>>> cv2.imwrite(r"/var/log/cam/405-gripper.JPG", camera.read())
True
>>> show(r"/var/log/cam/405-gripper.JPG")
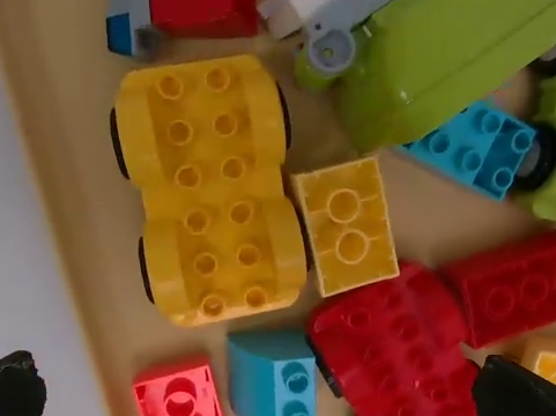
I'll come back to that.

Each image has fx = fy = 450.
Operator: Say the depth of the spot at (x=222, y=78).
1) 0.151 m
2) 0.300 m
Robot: 1)
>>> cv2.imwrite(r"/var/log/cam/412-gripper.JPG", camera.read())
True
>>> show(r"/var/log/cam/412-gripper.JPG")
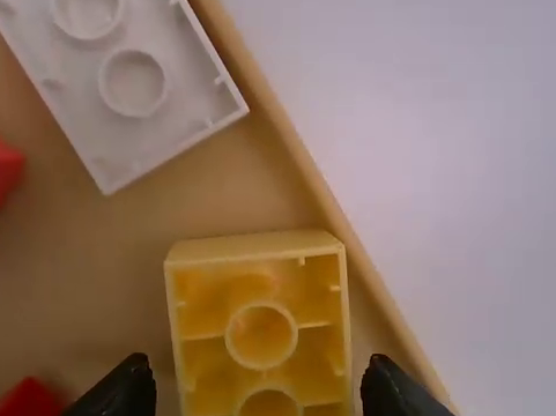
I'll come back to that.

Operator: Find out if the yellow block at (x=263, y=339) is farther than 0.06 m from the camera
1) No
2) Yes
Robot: 2)
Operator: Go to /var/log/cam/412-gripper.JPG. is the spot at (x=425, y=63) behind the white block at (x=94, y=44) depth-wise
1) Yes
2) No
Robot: 1)
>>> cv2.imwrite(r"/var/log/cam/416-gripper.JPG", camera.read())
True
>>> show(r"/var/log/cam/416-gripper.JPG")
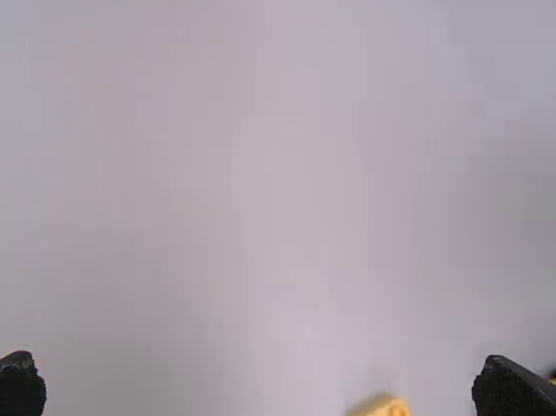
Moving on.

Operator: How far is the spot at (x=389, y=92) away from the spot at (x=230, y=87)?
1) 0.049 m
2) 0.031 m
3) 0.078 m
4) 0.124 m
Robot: 4)
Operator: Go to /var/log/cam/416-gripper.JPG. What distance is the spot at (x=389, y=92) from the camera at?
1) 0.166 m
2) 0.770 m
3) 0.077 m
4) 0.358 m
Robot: 4)
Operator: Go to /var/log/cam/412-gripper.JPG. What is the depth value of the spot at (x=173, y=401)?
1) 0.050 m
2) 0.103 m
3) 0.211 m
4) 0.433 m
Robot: 2)
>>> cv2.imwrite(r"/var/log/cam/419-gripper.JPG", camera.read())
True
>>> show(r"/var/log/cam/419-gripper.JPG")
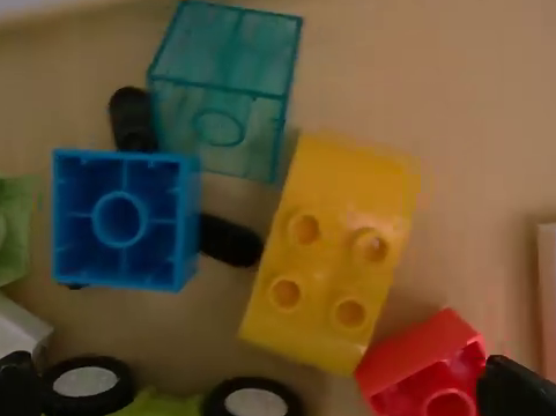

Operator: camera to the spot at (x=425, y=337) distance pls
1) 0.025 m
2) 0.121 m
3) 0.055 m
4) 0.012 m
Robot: 2)
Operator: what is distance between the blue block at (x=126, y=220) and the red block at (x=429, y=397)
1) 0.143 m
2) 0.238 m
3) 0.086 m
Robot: 3)
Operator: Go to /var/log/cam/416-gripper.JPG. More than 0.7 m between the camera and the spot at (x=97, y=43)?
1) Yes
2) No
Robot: 2)
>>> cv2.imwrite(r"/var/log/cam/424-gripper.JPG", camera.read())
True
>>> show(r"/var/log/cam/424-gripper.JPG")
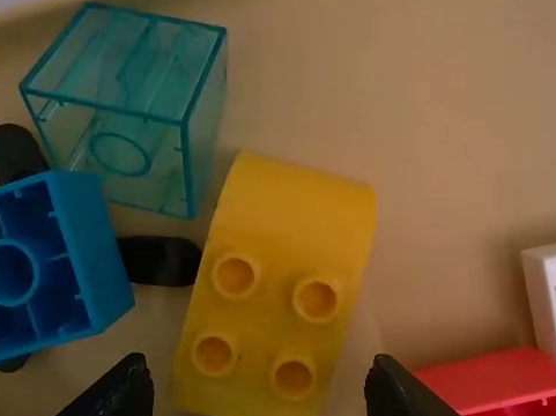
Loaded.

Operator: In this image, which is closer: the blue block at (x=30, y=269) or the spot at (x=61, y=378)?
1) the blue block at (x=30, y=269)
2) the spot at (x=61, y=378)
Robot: 1)
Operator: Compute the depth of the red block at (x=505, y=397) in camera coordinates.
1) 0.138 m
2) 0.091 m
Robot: 2)
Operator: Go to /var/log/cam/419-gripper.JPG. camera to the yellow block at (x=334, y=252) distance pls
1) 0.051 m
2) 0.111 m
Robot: 2)
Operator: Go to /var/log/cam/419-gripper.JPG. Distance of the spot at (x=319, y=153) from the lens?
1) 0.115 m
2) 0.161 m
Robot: 1)
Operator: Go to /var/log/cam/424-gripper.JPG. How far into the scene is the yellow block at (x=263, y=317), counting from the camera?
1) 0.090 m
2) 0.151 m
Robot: 1)
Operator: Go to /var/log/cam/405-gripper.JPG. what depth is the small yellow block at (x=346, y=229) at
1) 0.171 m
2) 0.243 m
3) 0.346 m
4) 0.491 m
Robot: 1)
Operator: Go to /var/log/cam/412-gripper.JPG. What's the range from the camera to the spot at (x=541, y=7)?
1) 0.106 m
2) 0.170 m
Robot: 1)
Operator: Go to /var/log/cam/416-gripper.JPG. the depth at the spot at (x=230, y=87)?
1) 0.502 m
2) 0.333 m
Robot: 2)
